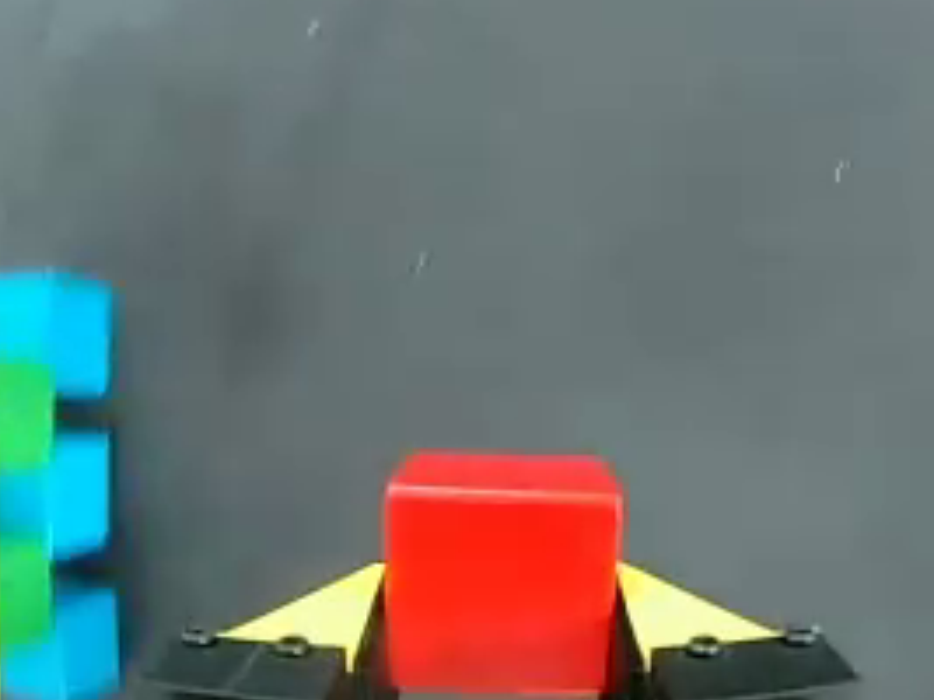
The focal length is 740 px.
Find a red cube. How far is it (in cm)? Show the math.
Location: (505, 544)
Endpoints: (387, 571), (615, 578)
Size in pixels = sqrt((615 - 387)**2 + (578 - 571)**2) = 228 px
Physical size ~ 3.1 cm
Distance = focal length * physical size / size in pixels = 740 * 3.1 / 228 = 10.1 cm
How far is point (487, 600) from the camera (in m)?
0.092
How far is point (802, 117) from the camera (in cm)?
19.1
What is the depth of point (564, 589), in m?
0.092
